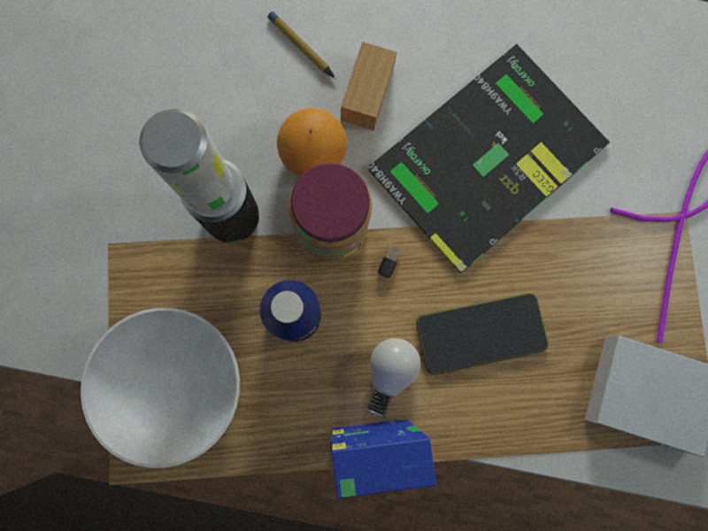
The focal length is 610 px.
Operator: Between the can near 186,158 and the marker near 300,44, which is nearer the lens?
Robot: can
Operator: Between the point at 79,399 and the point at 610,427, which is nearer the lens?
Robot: point at 610,427
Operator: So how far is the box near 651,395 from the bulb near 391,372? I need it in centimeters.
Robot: 29.2
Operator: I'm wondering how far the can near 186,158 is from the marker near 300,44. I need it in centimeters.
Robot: 34.4
